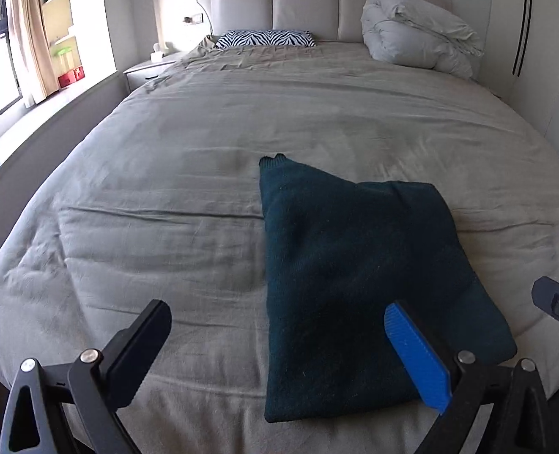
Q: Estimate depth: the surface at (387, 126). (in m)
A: 0.483
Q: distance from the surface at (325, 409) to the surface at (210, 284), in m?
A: 0.153
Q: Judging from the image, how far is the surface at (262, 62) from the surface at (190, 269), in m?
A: 0.960
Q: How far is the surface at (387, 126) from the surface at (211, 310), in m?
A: 0.485
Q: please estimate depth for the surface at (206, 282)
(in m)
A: 0.239
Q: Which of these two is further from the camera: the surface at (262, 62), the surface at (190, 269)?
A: surface at (262, 62)
